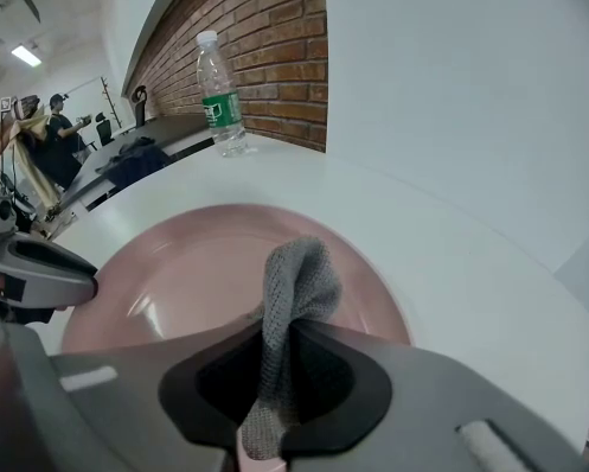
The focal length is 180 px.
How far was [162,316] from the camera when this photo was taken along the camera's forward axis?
0.122 m

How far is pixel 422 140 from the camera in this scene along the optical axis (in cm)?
18.8

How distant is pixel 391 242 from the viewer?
170 millimetres

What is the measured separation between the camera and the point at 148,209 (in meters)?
0.225

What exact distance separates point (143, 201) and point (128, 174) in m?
0.461

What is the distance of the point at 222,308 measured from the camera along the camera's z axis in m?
0.127

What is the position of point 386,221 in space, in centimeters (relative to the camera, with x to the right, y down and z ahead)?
(10.3, -1.6, 19.1)

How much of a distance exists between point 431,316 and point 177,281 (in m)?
0.217

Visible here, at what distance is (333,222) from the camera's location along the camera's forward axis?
0.192 meters

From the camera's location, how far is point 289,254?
100 mm

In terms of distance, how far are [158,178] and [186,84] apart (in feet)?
3.255

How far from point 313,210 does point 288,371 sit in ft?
0.523

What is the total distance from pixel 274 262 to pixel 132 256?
0.487ft

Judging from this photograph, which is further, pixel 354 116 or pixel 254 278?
pixel 354 116

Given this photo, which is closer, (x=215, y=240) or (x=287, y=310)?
(x=287, y=310)

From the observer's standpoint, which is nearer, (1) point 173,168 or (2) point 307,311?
(2) point 307,311

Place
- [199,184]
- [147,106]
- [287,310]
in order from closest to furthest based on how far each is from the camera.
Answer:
[287,310] < [199,184] < [147,106]

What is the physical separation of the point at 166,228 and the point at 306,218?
0.136m

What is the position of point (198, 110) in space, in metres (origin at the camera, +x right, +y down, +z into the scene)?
(-0.567, -0.756, 0.857)

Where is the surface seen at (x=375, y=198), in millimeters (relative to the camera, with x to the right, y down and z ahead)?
(103, -47, 218)

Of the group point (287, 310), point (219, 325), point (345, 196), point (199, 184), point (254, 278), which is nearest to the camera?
point (287, 310)

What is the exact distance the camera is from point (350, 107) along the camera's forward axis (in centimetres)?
22.6

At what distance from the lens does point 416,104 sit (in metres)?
0.166
